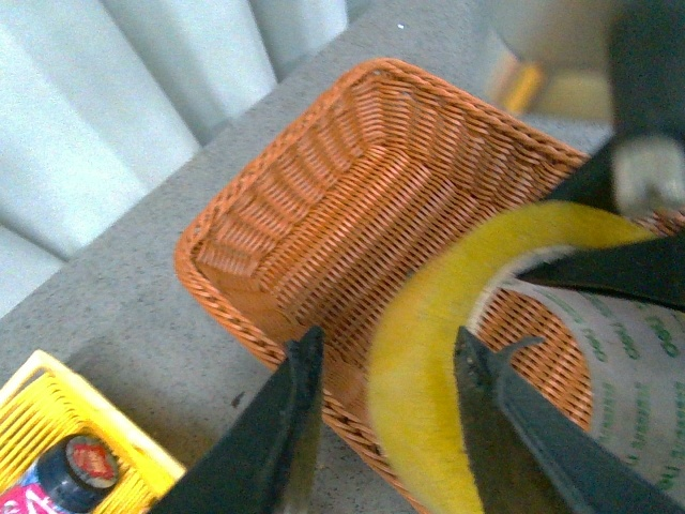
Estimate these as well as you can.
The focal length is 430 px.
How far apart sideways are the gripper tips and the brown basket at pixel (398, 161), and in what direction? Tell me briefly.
That's 1.5in right.
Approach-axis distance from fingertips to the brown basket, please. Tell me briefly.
11.2in.
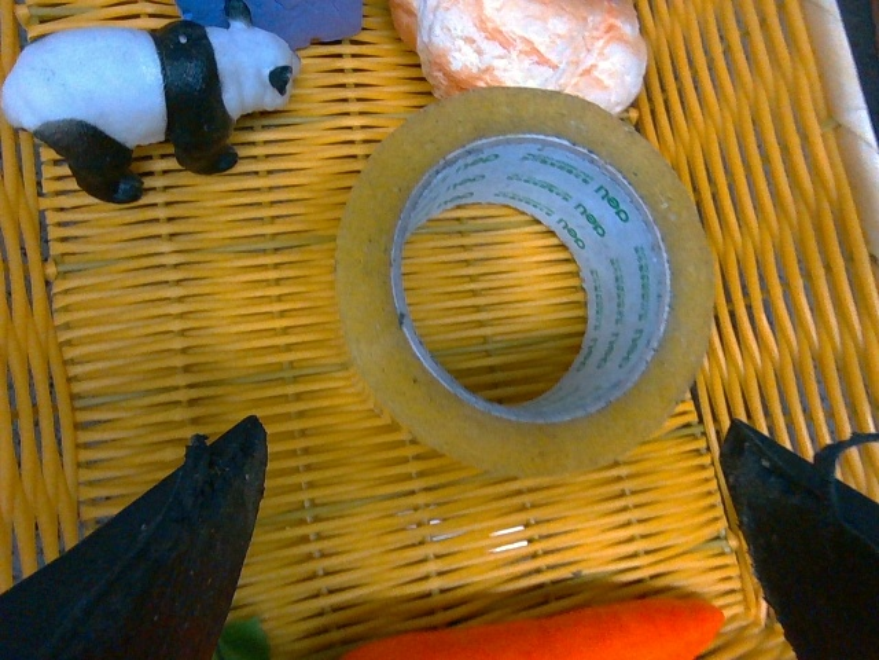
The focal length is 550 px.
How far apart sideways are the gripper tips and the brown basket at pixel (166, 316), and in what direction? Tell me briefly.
That's 3.8in left.
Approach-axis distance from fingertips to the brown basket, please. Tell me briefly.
3.0in.
